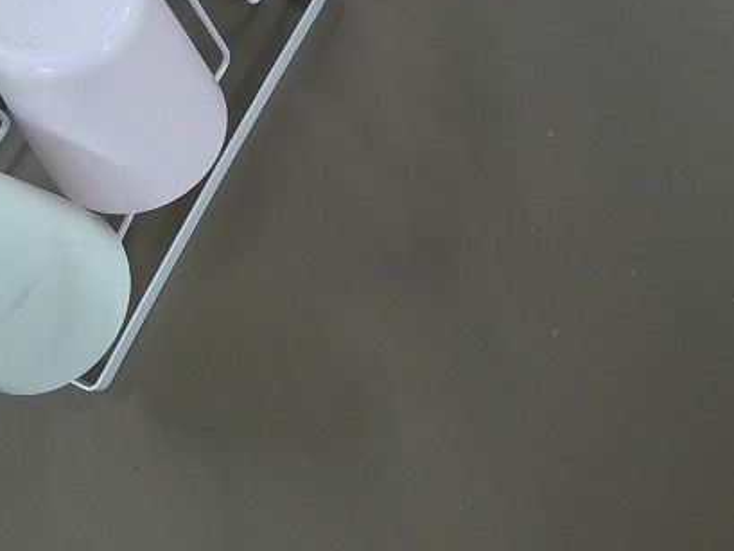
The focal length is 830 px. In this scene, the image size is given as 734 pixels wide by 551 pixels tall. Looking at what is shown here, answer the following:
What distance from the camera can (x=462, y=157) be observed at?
393mm

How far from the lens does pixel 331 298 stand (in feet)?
1.263

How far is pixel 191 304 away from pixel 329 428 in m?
0.085

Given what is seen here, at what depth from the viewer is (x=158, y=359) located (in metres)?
0.383

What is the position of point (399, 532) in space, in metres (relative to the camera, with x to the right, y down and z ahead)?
(0.014, 0.112, 0.369)

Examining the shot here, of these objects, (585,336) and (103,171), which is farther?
(585,336)

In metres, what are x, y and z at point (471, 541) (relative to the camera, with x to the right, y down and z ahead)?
(0.045, 0.115, 0.367)

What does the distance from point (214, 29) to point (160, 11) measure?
0.103 meters

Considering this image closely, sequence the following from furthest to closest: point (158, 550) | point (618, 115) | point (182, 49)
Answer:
point (618, 115)
point (158, 550)
point (182, 49)

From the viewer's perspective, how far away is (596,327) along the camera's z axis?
0.380 meters

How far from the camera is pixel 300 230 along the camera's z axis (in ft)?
1.279

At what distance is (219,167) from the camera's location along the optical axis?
390 mm

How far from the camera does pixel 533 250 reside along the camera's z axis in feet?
1.265

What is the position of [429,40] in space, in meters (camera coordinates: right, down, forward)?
(0.030, -0.114, 0.402)

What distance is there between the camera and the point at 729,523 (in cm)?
36.6

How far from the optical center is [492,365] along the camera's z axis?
1.242ft

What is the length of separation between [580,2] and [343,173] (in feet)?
0.468

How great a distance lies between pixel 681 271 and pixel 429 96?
0.141m

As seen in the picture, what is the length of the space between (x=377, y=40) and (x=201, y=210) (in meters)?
0.119

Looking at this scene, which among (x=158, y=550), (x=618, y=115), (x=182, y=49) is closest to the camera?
(x=182, y=49)

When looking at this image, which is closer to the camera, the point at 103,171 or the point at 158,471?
the point at 103,171

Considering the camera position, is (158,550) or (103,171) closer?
(103,171)

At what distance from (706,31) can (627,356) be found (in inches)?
6.35
